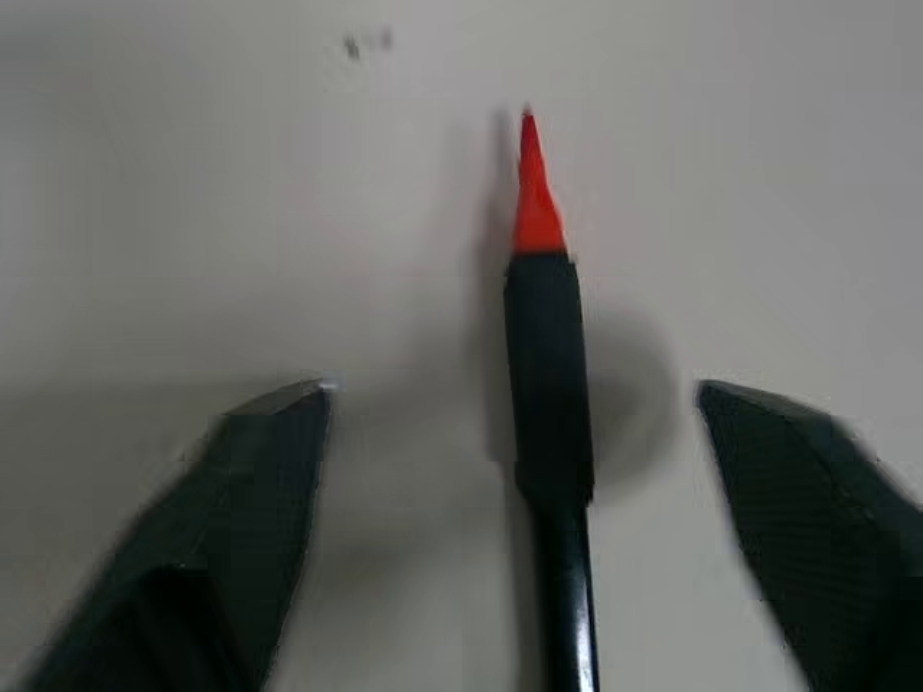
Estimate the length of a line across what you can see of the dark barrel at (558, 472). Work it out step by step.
Physical size ≈ 1.4 cm
Edges: (515, 475), (591, 470)
Apparent size = √((591 − 515)² + (475 − 470)²) = 76 px
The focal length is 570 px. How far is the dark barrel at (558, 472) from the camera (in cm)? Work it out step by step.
Distance = focal length × physical size / apparent size = 570 × 1.4 / 76 = 10.5 cm
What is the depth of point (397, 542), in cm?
10.9
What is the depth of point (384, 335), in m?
0.11
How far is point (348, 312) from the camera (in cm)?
11.4
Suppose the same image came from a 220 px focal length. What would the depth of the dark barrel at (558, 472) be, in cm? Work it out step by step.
Distance = focal length × physical size / apparent size = 220 × 1.4 / 76 = 4.1 cm
